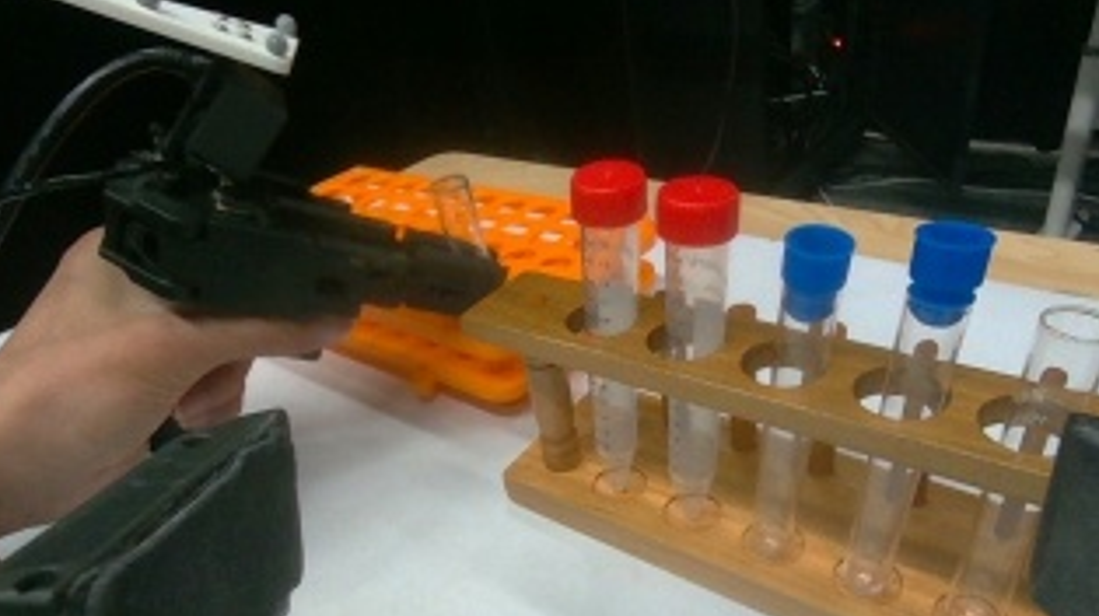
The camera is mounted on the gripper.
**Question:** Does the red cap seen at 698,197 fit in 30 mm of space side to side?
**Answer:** Yes.

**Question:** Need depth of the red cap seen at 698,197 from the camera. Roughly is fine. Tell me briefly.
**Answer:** The red cap seen at 698,197 appears at a camera distance of 185 mm.

